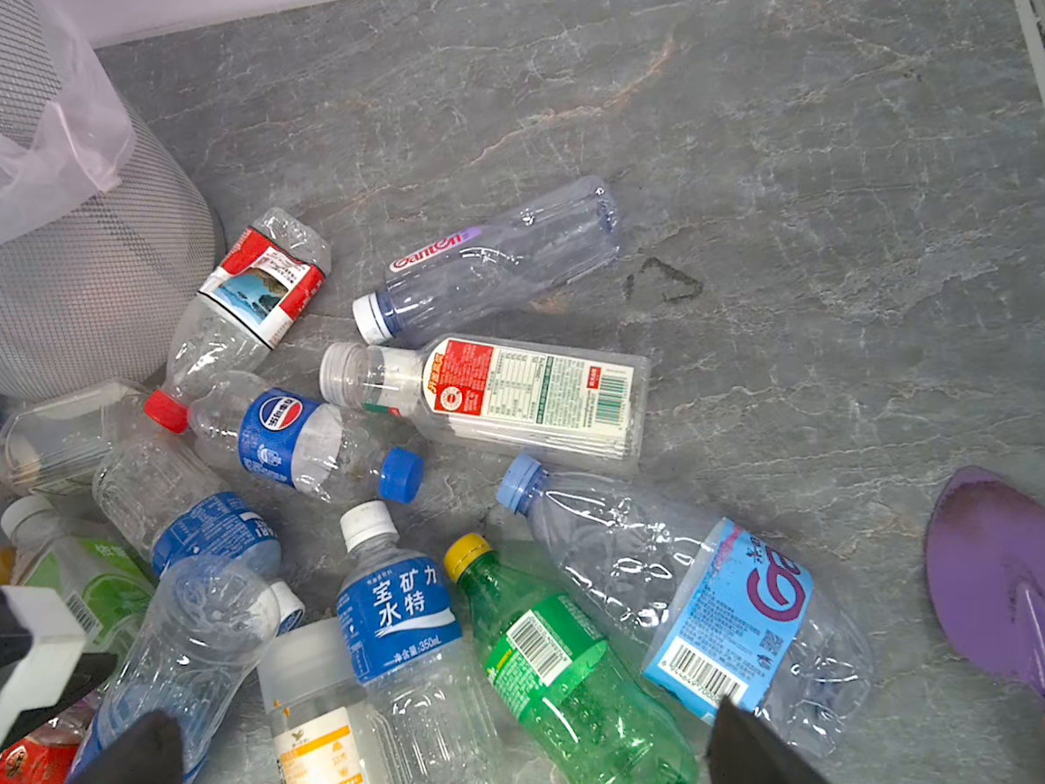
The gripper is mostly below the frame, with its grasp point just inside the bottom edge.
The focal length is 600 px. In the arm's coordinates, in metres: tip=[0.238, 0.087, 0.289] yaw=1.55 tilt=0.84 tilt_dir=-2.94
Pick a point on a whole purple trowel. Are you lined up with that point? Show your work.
Whole purple trowel: pixel (1027, 581)
Going straight down, the gripper lands at: (544, 665)
Error right in the image ≈ 0.230 m
Error up in the image ≈ 0.035 m
Image right, in the arm's axes = (cos(yaw), sin(yaw)) = (cos(1.55), sin(1.55)) = (0.021, 1.000)
Image up, in the arm's axes = (-sin(yaw), cos(yaw)) = (-1.000, 0.021)
Move = error right × image right + error up × image up = 0.230 × (0.021, 1.000) + 0.035 × (-1.000, 0.021) = (-0.030, 0.231) m
Goal = tip + move = (0.238, 0.087) + (-0.030, 0.231) = (0.208, 0.318) m
Distance to move = √((-0.030)² + 0.231²) = 0.233 m
Lined up (within 0.02 m)? 0.233 ≥ 0.02, so no
